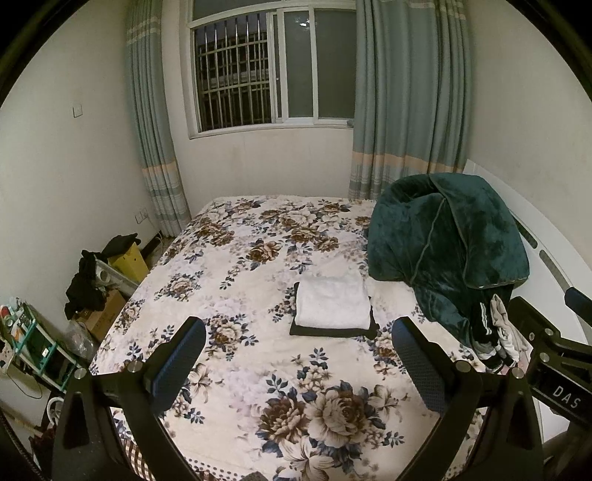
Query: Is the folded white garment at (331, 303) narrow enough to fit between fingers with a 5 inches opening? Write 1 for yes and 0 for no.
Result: 0
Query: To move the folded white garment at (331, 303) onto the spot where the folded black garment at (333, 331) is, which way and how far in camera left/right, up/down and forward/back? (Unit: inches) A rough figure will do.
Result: right: 0 inches, down: 3 inches and back: 0 inches
